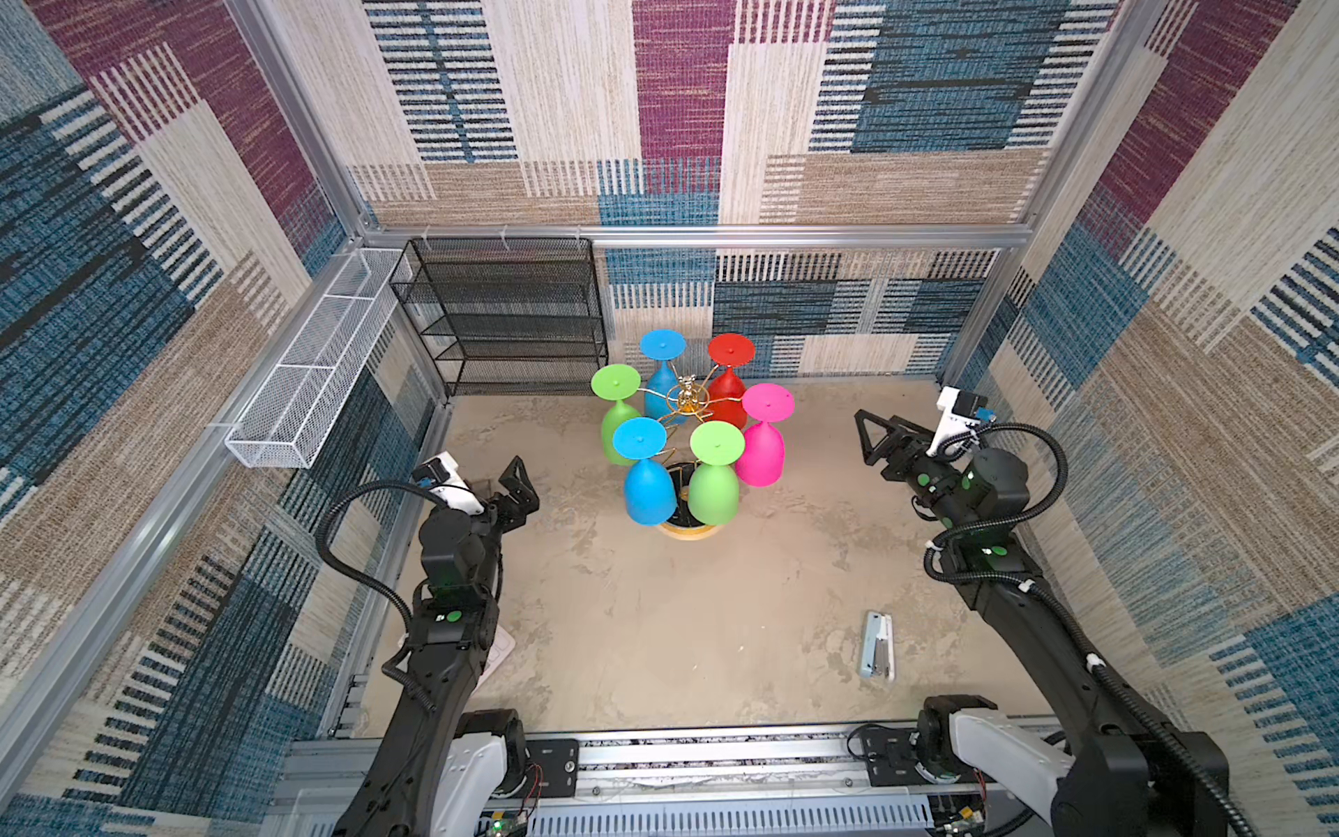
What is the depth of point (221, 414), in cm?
65.5
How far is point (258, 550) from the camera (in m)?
0.722
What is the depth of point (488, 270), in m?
1.030
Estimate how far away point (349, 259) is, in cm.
89.2
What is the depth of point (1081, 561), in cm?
87.5
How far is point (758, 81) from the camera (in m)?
0.779
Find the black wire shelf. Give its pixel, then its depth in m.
(496, 317), 1.113 m
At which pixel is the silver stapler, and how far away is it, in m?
(878, 636), 0.838 m
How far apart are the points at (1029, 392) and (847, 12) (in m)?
0.710
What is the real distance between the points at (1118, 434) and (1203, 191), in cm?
33.1
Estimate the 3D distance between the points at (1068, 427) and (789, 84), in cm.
72.1
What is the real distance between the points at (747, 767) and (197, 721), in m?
0.693
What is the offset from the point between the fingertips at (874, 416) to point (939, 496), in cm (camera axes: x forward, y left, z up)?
-10.2, -4.3, -10.5
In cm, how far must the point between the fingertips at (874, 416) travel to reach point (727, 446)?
22.4
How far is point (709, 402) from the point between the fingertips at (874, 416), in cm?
24.1
